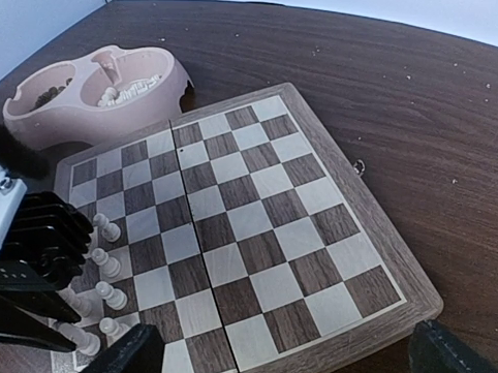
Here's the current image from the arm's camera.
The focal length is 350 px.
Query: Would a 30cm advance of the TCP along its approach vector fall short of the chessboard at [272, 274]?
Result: no
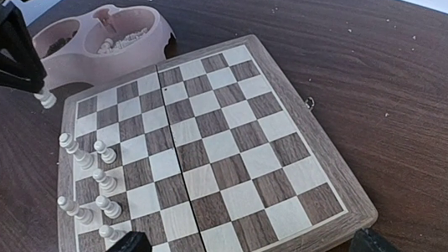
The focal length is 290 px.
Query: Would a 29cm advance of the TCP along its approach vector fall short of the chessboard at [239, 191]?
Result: no
